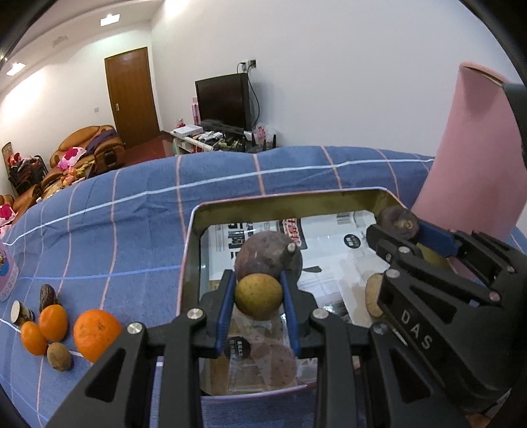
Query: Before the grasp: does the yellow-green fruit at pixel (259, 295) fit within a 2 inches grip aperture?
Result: Yes
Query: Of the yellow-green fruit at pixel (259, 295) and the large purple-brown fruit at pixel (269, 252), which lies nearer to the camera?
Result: The yellow-green fruit
